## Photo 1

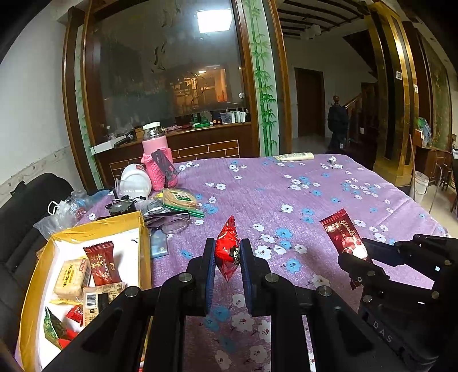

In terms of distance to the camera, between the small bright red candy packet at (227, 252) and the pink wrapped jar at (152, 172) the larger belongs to the pink wrapped jar.
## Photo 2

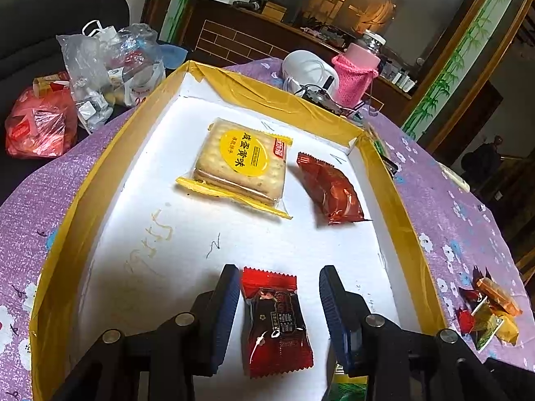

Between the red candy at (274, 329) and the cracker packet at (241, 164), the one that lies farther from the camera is the cracker packet.
